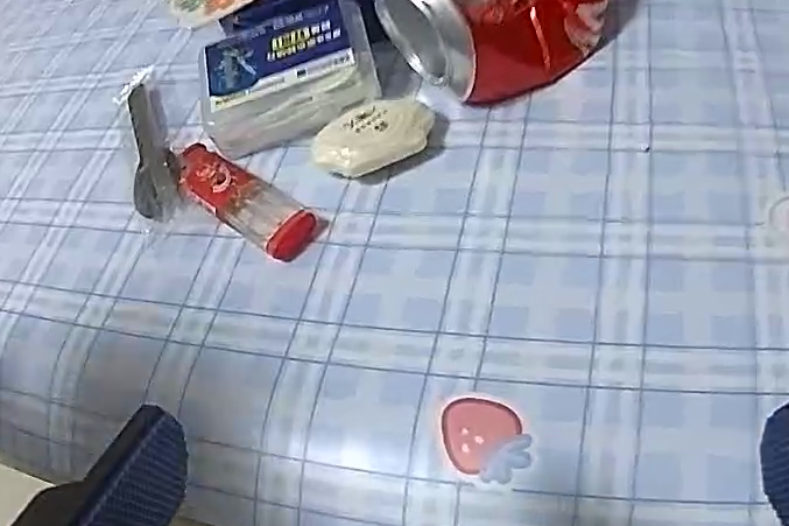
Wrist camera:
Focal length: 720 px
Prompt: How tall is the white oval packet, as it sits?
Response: 0.6 in

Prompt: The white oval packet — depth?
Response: 11.1 in

